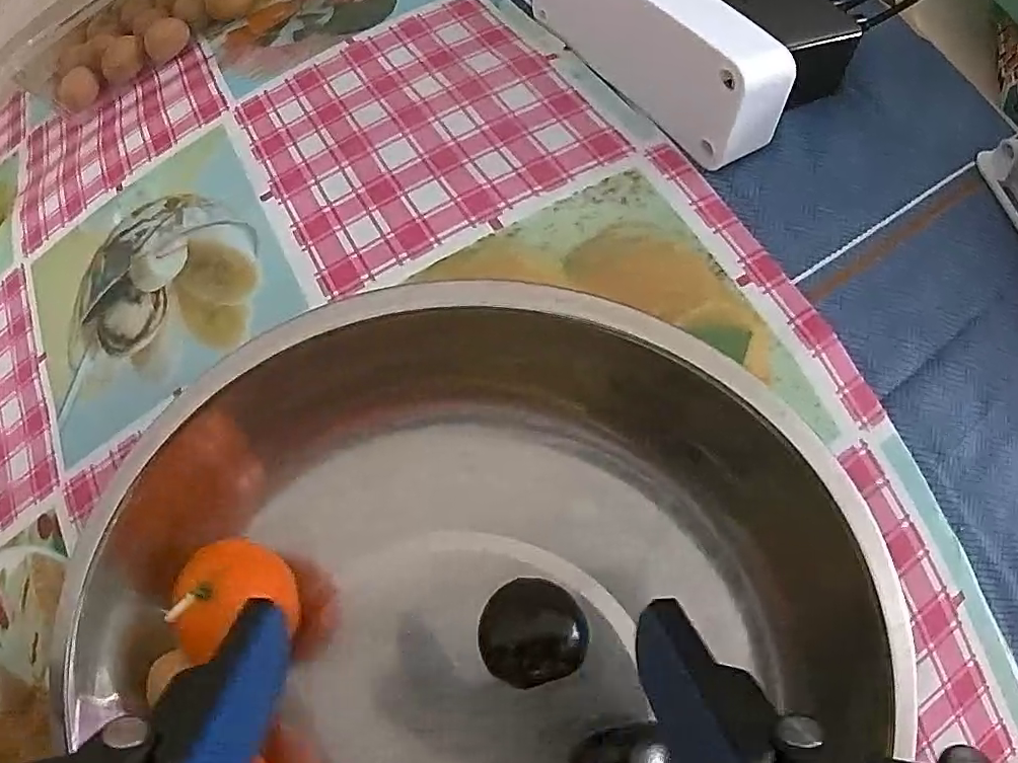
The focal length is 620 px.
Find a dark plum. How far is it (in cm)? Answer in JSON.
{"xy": [530, 627], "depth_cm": 14.4}
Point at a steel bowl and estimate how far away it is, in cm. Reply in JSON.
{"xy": [429, 444], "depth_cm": 18.0}
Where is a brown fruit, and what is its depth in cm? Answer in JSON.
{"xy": [164, 37], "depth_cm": 25.5}
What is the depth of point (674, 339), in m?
0.14
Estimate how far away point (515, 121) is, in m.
0.21
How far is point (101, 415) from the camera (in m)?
0.21
